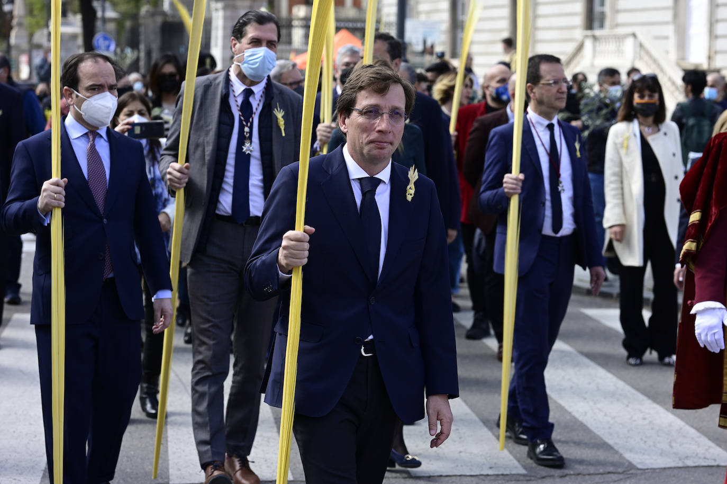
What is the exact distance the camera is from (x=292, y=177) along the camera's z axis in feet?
11.7

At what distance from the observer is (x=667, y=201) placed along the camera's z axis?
805cm

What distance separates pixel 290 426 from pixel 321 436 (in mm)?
119

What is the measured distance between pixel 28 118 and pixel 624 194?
16.4 ft

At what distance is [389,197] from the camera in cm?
363

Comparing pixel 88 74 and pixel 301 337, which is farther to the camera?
pixel 88 74

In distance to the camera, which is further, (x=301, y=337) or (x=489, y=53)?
(x=489, y=53)

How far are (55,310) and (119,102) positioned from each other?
114 inches

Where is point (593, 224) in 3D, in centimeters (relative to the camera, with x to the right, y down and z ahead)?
(137, -10, 616)

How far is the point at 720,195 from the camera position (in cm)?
439

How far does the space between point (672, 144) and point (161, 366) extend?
4.30 metres

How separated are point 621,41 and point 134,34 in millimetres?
22553

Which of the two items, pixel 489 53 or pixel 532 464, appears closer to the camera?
pixel 532 464

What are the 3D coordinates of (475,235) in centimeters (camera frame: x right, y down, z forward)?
(101, -6, 936)

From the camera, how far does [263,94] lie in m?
5.41

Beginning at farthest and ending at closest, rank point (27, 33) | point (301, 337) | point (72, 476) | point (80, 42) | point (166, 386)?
point (27, 33), point (80, 42), point (166, 386), point (72, 476), point (301, 337)

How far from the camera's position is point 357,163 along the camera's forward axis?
361cm

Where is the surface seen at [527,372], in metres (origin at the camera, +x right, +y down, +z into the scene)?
(0.93, 0.74, 5.89)

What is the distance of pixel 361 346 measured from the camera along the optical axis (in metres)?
3.49

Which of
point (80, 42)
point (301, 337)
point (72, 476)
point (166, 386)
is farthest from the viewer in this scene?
point (80, 42)

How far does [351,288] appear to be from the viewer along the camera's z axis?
11.5 feet

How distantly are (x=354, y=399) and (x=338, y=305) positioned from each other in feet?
1.05

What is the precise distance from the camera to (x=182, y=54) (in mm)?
35312
